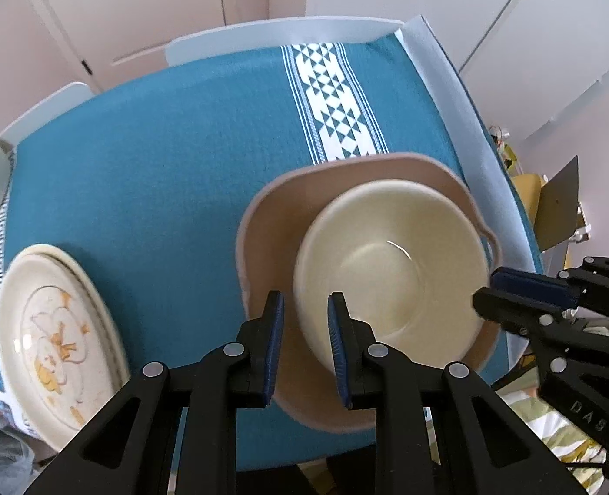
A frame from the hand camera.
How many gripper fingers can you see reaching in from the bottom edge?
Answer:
Two
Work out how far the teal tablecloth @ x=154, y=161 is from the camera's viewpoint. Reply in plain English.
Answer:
The distance between the camera and the teal tablecloth @ x=154, y=161 comes out to 0.191 m.
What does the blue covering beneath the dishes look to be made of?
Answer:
Woven fabric
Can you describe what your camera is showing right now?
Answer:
A black two-fingered gripper is held over a round cream bowl sitting inside a squarish taupe dish on a blue cloth, with pale decorated plates to the left.
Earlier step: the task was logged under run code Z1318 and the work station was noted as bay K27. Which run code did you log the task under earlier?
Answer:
The task was logged under run code Z1318.
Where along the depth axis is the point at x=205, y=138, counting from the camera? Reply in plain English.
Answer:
In camera coordinates, the point at x=205, y=138 has a depth of 0.199 m.
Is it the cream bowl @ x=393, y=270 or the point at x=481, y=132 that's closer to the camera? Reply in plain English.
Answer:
In the comparison between the cream bowl @ x=393, y=270 and the point at x=481, y=132, the closer to the camera is the cream bowl @ x=393, y=270.
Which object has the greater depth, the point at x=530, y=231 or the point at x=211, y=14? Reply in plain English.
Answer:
Of the point at x=530, y=231 and the point at x=211, y=14, the one sitting further away is the point at x=211, y=14.
